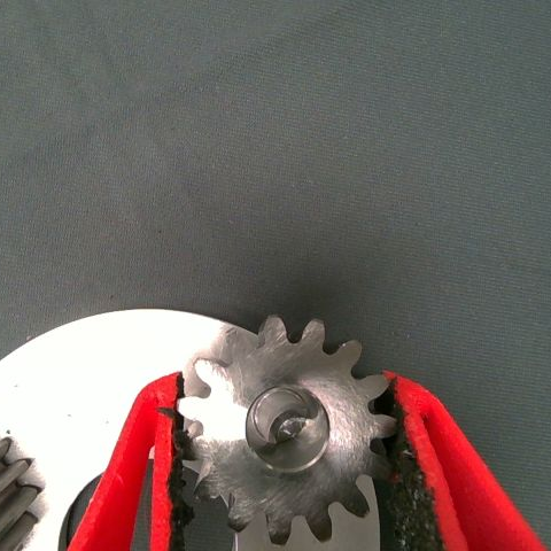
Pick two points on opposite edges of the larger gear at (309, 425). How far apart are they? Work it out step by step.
Real span: about 3.4 cm
Endpoints: (194, 450), (372, 413)
Apparent span = sqrt((372 - 194)^2 + (450 - 413)^2) = 182 px
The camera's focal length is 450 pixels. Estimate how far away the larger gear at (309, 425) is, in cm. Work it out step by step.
Distance = focal length * real span / apparent span = 450 * 3.4 / 182 = 8.4 cm
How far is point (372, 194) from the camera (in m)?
0.149
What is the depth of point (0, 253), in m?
0.140
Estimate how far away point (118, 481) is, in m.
0.070
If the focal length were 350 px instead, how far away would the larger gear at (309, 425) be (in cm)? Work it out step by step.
Distance = focal length * real span / apparent span = 350 * 3.4 / 182 = 6.5 cm
